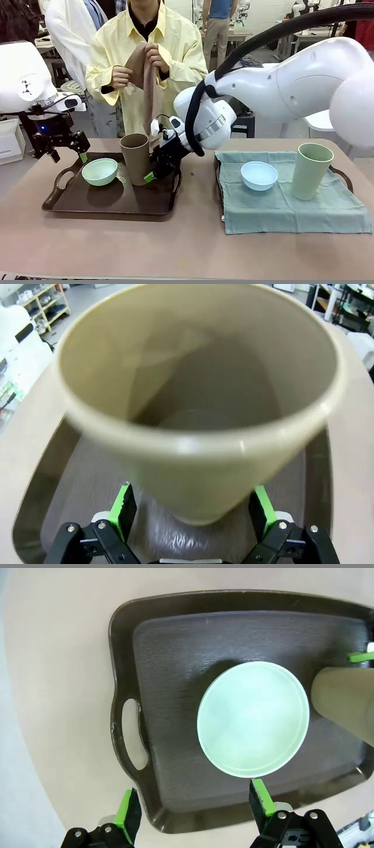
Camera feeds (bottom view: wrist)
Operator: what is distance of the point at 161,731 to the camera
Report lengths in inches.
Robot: Looks like 9.7 in.
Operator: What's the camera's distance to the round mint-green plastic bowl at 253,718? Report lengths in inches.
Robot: 9.2 in.
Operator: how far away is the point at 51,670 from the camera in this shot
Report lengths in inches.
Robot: Estimated at 8.8 in.
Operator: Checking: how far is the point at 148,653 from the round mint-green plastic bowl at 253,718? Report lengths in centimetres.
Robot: The distance is about 13.9 cm.
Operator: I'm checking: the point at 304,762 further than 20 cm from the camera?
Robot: Yes
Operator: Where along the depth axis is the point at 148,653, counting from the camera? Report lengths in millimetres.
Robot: Maybe 224 mm.
